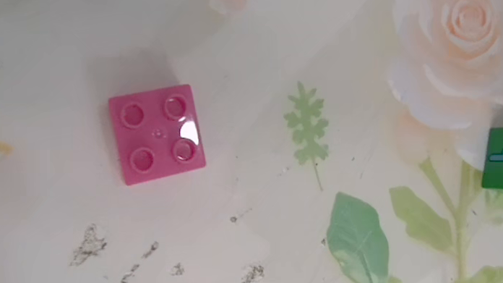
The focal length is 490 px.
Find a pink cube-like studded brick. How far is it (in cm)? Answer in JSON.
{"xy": [152, 117], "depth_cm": 18.5}
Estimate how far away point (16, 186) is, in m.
0.186
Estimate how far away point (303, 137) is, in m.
0.229
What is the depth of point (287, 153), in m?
0.226
